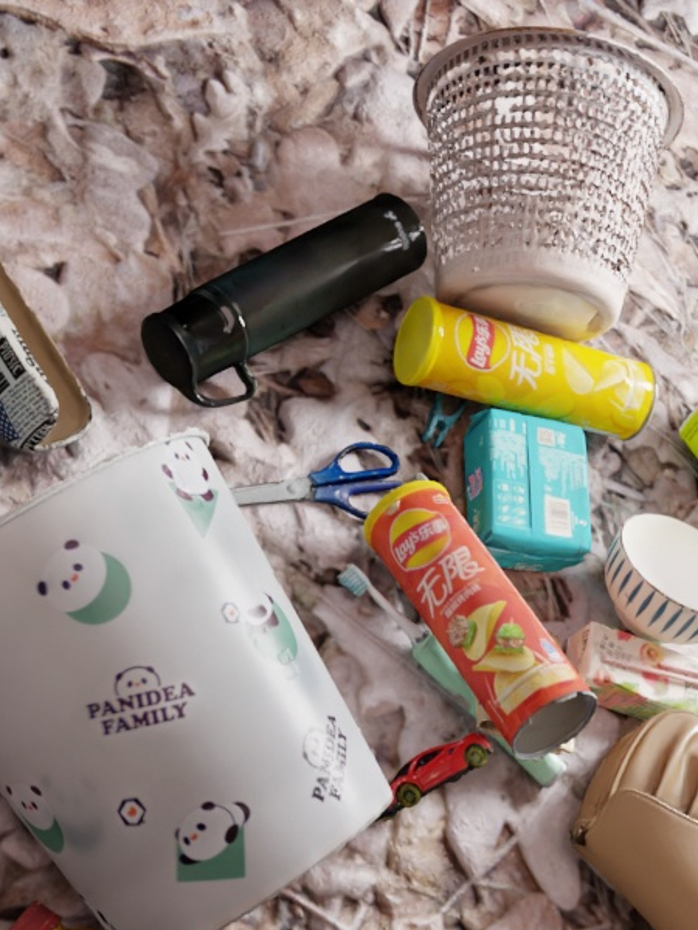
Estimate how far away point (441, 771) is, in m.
0.985
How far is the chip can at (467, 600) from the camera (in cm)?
101.6
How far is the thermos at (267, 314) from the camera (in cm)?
110.6
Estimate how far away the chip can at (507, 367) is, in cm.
115.9
